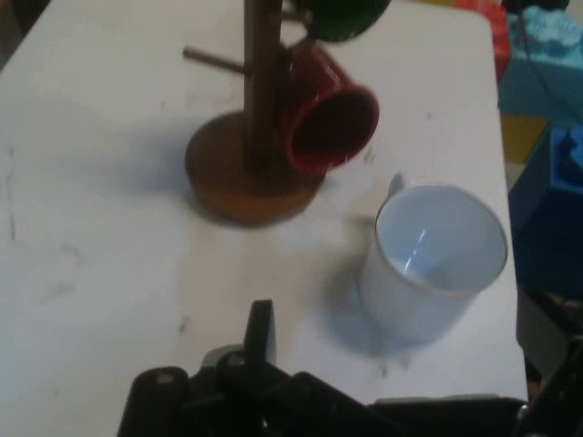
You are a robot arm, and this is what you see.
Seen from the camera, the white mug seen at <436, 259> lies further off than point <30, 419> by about 10.2 cm.
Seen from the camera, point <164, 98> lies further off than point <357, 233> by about 8.3 cm.
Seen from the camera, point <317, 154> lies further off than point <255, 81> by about 8.0 cm.
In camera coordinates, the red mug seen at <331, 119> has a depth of 56.6 cm.
